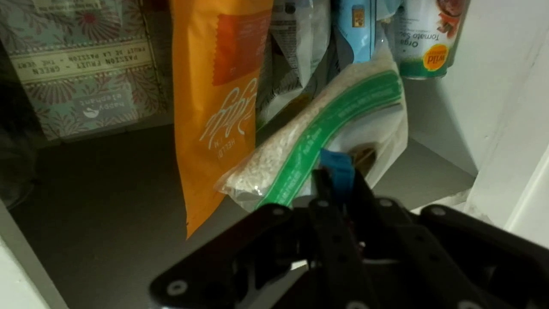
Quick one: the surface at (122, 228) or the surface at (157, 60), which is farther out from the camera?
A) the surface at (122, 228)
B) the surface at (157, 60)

A)

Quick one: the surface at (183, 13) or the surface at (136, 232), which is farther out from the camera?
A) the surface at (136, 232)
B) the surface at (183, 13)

A)

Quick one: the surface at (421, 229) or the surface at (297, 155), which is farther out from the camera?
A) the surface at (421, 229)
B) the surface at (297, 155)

B)

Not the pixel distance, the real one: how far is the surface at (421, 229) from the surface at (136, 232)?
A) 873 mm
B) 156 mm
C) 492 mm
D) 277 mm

D)

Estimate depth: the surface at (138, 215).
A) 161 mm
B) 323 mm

B)

